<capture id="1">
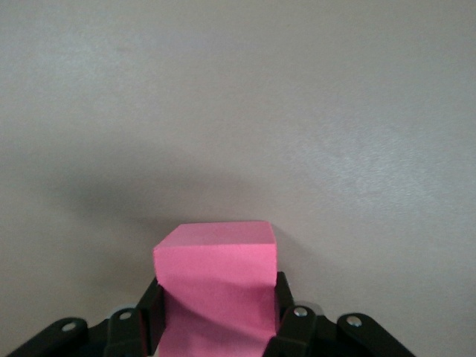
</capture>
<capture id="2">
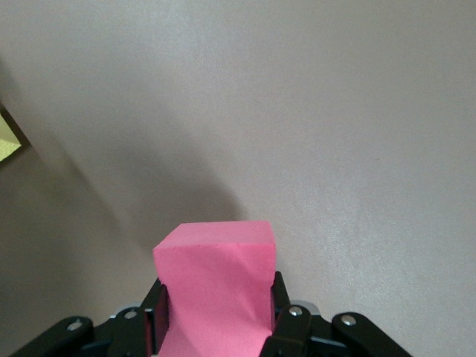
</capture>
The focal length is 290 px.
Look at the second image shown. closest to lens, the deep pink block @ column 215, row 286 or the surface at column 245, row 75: The deep pink block @ column 215, row 286
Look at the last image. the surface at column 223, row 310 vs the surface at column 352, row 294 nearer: The surface at column 223, row 310
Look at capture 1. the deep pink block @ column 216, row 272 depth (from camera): 138 millimetres
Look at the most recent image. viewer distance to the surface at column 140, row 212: 244 millimetres
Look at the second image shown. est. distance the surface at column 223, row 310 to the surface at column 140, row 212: 133 millimetres
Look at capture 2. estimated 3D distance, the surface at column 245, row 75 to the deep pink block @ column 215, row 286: 176 millimetres
